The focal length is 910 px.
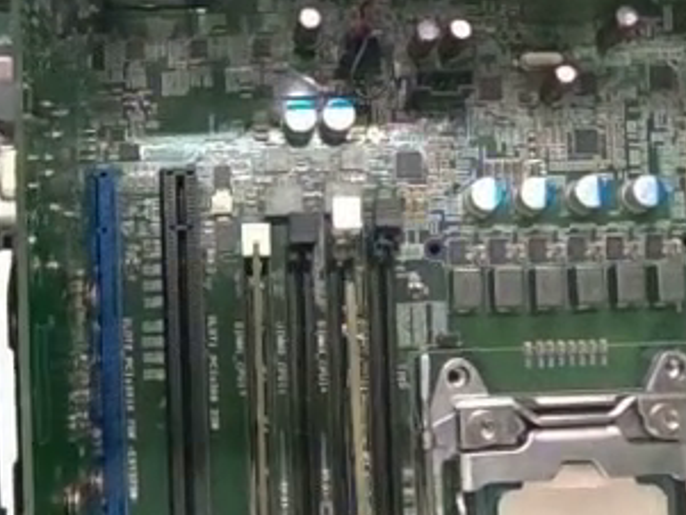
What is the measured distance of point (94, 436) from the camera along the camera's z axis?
0.196 meters

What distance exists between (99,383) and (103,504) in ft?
0.091

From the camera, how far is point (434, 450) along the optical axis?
222mm

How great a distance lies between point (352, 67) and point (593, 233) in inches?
2.93

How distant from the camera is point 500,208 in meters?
0.232

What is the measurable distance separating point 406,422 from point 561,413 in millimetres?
39

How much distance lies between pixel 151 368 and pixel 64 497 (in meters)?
0.055

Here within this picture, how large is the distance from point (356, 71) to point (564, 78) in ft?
0.167

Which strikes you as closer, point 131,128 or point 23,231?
point 23,231

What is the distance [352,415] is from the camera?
21.7 centimetres

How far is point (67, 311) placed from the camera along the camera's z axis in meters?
0.177

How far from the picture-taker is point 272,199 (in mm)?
221

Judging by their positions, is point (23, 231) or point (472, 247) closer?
point (23, 231)

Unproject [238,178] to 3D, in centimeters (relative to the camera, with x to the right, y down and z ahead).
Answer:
(-2.6, -1.9, 22.7)

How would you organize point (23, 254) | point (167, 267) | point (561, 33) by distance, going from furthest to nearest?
point (561, 33)
point (167, 267)
point (23, 254)

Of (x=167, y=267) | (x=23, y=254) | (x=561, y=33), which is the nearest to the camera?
(x=23, y=254)

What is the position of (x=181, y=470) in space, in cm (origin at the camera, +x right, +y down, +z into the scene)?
(-3.9, 5.2, 21.6)

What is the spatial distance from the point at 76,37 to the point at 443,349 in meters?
0.113

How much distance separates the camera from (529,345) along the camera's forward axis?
0.229 meters

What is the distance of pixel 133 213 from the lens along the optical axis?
0.224 meters

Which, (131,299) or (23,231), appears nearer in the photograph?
(23,231)

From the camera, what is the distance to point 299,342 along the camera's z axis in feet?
0.729

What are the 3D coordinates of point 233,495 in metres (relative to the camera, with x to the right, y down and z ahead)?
(-0.027, 0.058, 0.218)
